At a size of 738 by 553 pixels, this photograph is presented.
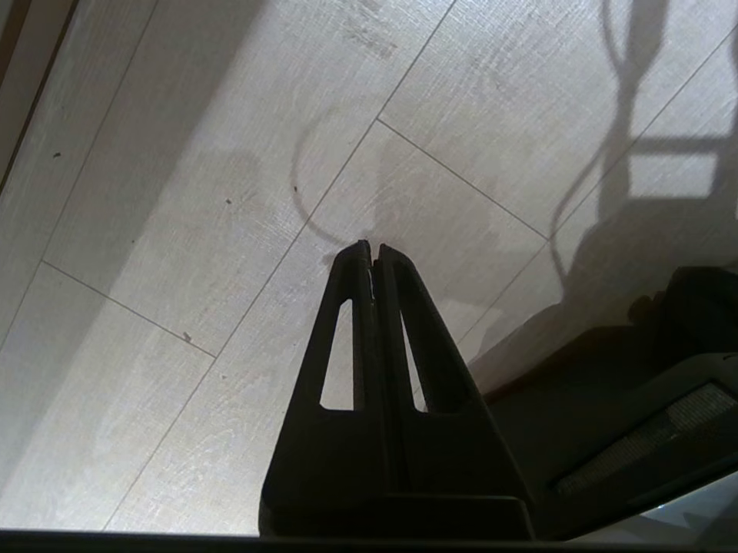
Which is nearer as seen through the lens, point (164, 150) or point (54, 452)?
point (164, 150)

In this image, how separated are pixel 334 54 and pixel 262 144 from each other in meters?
0.095

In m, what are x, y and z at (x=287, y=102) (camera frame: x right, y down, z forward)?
(-0.070, -0.147, 0.419)

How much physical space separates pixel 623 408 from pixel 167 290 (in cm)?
39.8

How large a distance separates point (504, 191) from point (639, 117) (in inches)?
4.89

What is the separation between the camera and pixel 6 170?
424 millimetres

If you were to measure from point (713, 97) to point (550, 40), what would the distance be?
0.485ft

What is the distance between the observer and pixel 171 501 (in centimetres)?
58.0

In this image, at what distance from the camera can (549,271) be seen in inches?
19.41

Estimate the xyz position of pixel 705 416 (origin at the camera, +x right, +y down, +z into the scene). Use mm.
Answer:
(190, 80, 297)

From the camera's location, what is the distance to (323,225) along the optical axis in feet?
1.517

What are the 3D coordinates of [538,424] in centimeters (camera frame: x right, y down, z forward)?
(14.7, 12.9, 44.6)

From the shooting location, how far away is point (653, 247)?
488 mm

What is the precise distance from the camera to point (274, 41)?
0.400 m

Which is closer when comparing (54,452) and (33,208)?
(33,208)

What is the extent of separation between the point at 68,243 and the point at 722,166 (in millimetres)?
600

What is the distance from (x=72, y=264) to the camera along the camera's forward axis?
0.463 metres

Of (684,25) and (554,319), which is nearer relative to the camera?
(684,25)

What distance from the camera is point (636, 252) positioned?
1.606 ft

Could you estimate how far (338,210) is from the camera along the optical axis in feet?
1.501

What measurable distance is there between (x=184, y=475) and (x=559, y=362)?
0.438 metres
